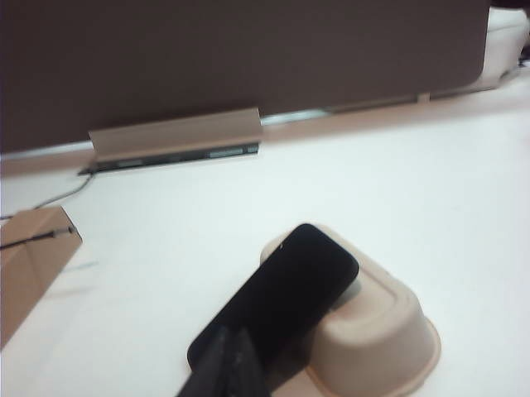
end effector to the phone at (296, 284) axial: 16.1 cm.
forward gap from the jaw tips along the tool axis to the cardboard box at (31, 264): 27.2 cm.
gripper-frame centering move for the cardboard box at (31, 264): Left by 27.8 cm; down by 22.0 cm.
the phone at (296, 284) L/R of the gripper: Right.
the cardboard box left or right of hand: Left.
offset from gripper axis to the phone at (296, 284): Right by 2.8 cm; down by 13.8 cm.
